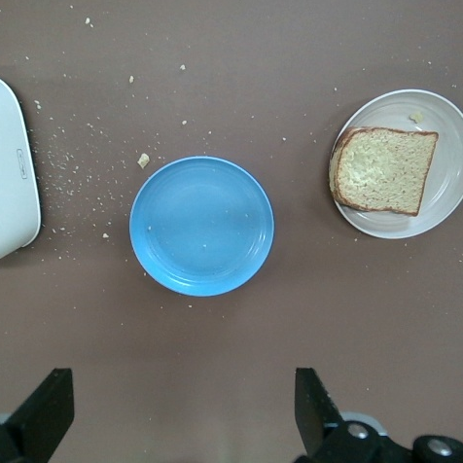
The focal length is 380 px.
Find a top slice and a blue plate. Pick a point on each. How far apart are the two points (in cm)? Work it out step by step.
Top slice: pixel (379, 165), depth: about 48.7 cm
Blue plate: pixel (200, 214), depth: about 53.1 cm
Difference across the image: about 24.1 cm
Depth difference = 53.1 - 48.7 = 4.4 cm
Total distance = sqrt(difference across the image^2 + depth difference^2) = sqrt(24.1^2 + 4.4^2) = 24.5 cm
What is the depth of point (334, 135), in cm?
51.0
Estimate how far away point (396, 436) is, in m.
0.637
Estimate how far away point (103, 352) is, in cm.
59.1
